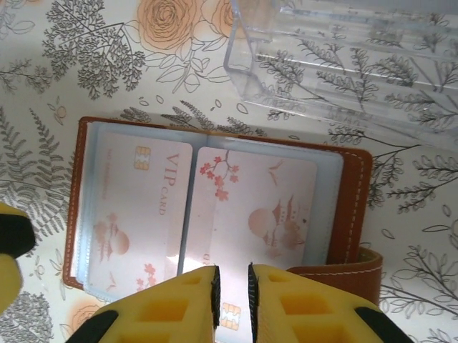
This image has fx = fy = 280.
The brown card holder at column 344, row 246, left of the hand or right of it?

right

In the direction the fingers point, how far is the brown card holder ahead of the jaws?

1.0 inches

